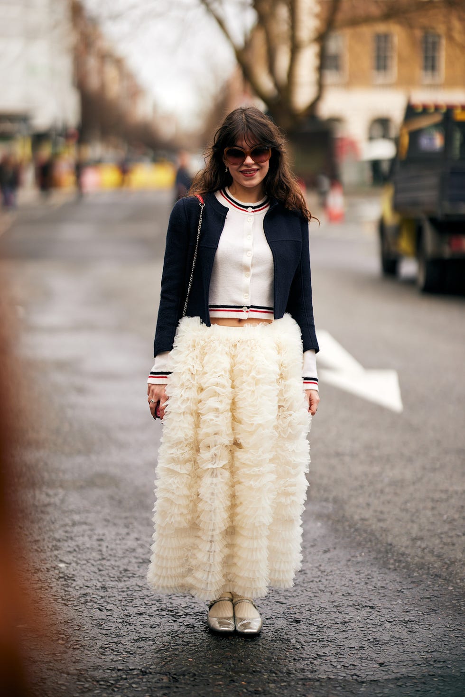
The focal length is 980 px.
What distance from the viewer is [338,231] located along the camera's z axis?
27.6 metres

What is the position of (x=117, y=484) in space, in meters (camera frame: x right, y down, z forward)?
(-0.64, 0.75, 5.43)

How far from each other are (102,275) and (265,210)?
511 inches

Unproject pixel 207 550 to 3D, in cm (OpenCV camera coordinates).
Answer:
(-9, 71, 344)

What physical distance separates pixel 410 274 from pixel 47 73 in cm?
5084

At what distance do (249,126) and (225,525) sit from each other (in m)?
1.40

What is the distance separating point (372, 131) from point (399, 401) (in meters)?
50.8

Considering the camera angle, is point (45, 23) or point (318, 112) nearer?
point (45, 23)

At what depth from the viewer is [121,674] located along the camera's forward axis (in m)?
3.19

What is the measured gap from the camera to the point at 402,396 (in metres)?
7.64

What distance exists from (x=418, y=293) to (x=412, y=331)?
345 centimetres

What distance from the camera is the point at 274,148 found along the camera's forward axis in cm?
349

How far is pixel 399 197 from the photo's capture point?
15039 millimetres

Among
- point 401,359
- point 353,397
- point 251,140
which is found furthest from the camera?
point 401,359

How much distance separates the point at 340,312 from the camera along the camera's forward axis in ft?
39.9

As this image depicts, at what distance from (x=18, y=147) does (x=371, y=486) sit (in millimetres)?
60144

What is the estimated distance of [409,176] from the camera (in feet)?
47.9

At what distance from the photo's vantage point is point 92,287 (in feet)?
48.1

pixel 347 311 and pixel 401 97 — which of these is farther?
pixel 401 97

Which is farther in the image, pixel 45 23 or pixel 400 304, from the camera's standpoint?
pixel 45 23

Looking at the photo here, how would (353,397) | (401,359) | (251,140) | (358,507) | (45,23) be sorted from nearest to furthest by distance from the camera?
(251,140)
(358,507)
(353,397)
(401,359)
(45,23)

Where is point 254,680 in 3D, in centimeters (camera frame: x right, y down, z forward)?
(7, 107, 317)

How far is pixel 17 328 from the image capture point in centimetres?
1089
